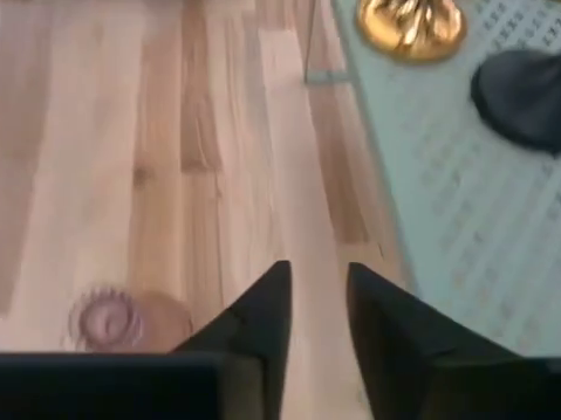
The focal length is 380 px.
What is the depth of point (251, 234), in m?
0.330
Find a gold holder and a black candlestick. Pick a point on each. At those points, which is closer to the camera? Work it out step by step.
Gold holder: pixel (415, 28), depth ≈ 21.4 cm
Black candlestick: pixel (536, 98), depth ≈ 19.3 cm
Depths: 19.3 < 21.4
Closer: black candlestick
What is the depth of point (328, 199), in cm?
34.8
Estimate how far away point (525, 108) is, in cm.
19.2
